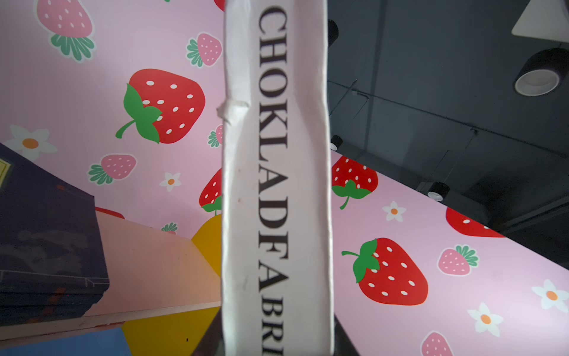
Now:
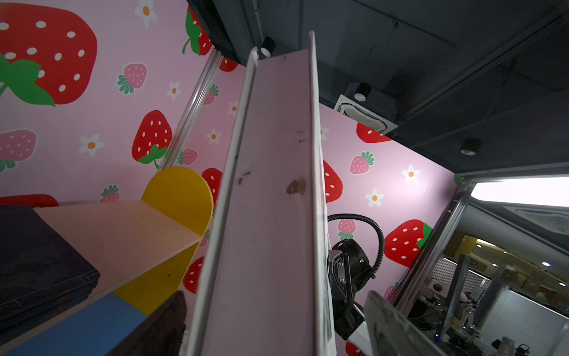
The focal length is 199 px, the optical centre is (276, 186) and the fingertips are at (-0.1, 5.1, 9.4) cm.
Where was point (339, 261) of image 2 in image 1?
out of view
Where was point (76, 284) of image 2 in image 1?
[76, 286]
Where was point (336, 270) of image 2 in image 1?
out of view
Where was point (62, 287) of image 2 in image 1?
[60, 282]
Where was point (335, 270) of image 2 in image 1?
out of view
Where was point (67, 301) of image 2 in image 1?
[57, 305]
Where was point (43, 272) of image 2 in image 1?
[56, 257]
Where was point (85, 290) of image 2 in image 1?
[83, 301]
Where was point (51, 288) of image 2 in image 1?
[48, 277]
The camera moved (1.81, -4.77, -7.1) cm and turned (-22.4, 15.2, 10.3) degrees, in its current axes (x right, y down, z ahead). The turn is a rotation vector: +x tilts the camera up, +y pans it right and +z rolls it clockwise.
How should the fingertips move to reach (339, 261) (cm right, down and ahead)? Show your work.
In image 1: out of view, so can't triangulate
Estimated depth ≈ 31.1 cm
Right of the camera ≈ 9.8 cm
Down from the camera ≈ 10.9 cm
Offset = (right, down, depth) - fingertips = (9.8, 10.9, 31.1) - (-0.1, 5.1, 9.4) = (9.9, 5.8, 21.7) cm
Between the fingers? no
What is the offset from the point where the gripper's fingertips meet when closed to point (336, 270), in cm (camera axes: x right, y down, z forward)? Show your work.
In image 1: out of view, so can't triangulate
Estimated depth ≈ 29.4 cm
Right of the camera ≈ 8.9 cm
Down from the camera ≈ 11.5 cm
Offset = (right, down, depth) - fingertips = (8.9, 11.5, 29.4) - (-0.1, 5.1, 9.4) = (9.0, 6.4, 20.0) cm
Between the fingers? no
